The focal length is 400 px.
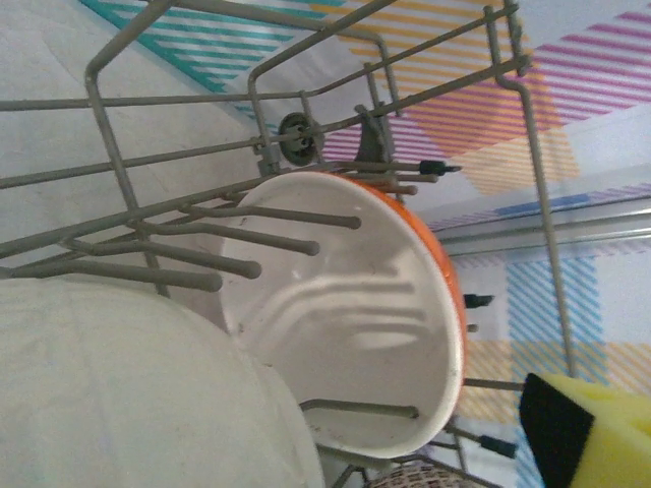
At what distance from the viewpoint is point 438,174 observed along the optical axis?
224 mm

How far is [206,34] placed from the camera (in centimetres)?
23.1

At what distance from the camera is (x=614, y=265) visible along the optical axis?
0.402 m

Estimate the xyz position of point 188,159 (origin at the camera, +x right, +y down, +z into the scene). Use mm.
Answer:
(-76, -50, 229)

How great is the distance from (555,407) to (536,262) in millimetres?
417

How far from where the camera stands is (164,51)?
0.788 feet

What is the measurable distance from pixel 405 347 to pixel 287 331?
0.212ft

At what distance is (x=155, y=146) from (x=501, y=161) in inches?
10.92

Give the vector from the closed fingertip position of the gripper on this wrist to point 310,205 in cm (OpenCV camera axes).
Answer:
(-0.5, -5.1, 6.8)

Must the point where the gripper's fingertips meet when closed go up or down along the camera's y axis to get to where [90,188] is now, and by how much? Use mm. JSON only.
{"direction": "up", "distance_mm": 62}

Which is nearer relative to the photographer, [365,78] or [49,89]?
[49,89]

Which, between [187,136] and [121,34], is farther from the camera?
[187,136]

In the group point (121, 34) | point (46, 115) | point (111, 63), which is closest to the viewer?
point (121, 34)

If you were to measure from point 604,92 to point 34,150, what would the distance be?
1.063ft

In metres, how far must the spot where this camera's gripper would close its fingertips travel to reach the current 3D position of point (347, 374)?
0.099

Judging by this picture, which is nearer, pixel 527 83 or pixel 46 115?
pixel 46 115

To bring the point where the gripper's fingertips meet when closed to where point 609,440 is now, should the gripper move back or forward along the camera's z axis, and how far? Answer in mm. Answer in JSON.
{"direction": "back", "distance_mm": 26}

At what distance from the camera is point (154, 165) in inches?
8.36

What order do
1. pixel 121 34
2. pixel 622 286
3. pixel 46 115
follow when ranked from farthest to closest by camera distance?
pixel 622 286
pixel 46 115
pixel 121 34

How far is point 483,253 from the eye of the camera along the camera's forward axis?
0.479 metres

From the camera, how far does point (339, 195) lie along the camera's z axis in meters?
0.147

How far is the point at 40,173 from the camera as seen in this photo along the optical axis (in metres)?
0.171

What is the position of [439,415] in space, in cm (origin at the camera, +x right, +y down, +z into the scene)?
(3.9, 5.6, 13.2)

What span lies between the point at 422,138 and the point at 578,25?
0.126m

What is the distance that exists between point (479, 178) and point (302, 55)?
0.214m

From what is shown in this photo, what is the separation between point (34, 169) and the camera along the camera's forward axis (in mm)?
171

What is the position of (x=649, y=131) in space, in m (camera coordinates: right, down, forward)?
(0.239, -0.083, 0.288)
